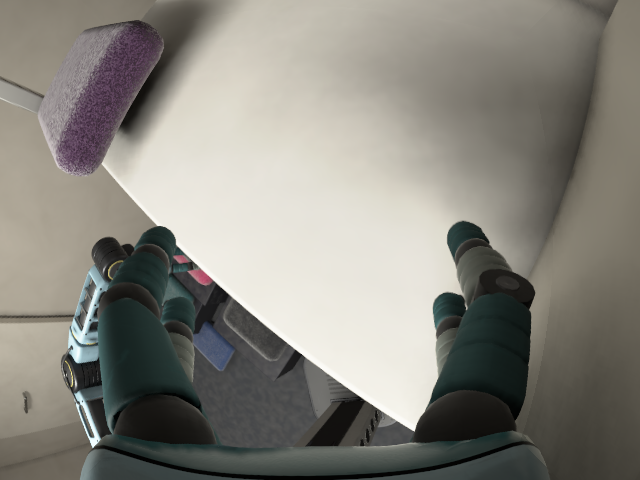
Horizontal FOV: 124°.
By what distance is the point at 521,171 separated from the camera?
0.169 m

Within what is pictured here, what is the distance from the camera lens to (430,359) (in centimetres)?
17.8

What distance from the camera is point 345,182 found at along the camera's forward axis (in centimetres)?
21.4

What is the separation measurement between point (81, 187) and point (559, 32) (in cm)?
194.9

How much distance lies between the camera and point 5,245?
37.96 inches

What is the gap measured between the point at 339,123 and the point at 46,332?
225.6 cm

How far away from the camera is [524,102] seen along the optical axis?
6.73 inches

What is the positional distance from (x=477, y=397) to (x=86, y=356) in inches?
28.16

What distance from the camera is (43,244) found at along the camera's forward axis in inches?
47.15

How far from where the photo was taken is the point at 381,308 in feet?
0.637

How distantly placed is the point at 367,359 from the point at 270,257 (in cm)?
10.6

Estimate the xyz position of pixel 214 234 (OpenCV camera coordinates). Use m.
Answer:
(-0.093, -0.005, 0.251)

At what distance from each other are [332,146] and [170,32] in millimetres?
374

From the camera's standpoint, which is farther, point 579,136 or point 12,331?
point 12,331

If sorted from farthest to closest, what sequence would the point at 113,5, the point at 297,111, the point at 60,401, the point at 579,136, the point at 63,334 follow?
1. the point at 60,401
2. the point at 63,334
3. the point at 113,5
4. the point at 297,111
5. the point at 579,136

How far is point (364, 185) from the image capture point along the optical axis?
0.209 metres

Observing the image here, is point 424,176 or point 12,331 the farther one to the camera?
point 12,331

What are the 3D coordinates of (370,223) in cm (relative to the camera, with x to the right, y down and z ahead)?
(3.5, -1.1, 20.4)

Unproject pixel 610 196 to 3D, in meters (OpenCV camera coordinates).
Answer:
(0.131, -0.020, 0.087)

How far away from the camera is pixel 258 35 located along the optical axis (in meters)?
0.270

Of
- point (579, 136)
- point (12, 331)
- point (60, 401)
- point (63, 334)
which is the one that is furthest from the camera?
point (60, 401)

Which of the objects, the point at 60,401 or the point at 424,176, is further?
the point at 60,401

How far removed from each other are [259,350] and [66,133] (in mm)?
1279
